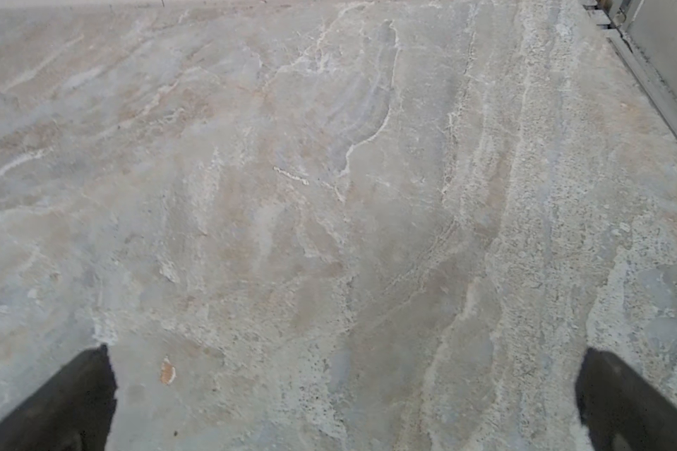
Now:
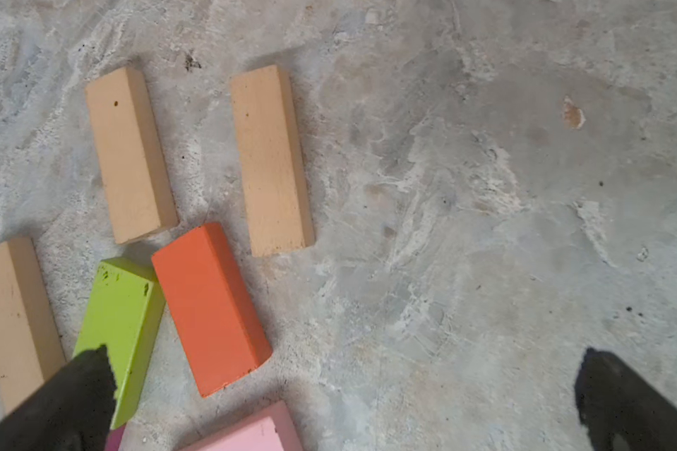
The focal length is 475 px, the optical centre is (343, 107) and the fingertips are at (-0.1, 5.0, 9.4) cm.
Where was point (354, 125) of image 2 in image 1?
out of view
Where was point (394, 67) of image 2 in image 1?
[37, 335]
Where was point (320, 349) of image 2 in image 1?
out of view
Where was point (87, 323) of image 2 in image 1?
out of view
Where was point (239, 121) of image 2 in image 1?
out of view
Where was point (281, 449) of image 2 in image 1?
out of view
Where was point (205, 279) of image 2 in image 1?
out of view
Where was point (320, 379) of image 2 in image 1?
out of view
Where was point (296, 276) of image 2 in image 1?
out of view
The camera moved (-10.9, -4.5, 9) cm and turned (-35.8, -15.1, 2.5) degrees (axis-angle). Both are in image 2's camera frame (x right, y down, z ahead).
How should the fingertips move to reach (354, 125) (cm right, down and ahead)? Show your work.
Match in image 1: out of view, so can't triangulate
Depth by eye ≈ 21.3 cm
Right of the camera = (x - centre x) × depth / focal length = (354 - 343) × 21.3 / 475 = 0.5 cm
Down from the camera = (y - centre y) × depth / focal length = (125 - 107) × 21.3 / 475 = 0.8 cm
From the fingertips = (right, down, depth) - fingertips = (0.5, 0.8, 21.3) - (-0.1, 5.0, 9.4) = (0.6, -4.2, 11.9) cm
Would the fingertips close on that exact spot? no
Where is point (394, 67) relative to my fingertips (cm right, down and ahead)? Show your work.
Match in image 1: (37, 335)
Lens distortion: small
Corrected for the turn = (37, 335) rotated by (35.8, 15.1, -2.5) degrees = (213, 22)
Disparity in x = 213 - 394 = -181 px
Pixels from centre = 213 - 343 = -130 px
Depth = (focal length × move right - pixels from centre × move ahead) / disparity = (475 × (-10.9) - (-130) × 9) / (-181) = (-5177.5 - (-1170)) / (-181) = -4007.5 / (-181) = 22.1 cm
Right of the camera ≈ 2.4 cm
Down from the camera ≈ -1.7 cm
From the fingertips = (right, down, depth) - fingertips = (2.4, -1.7, 22.1) - (-0.1, 5.0, 9.4) = (2.5, -6.7, 12.7) cm
Would the fingertips close on that exact spot? no
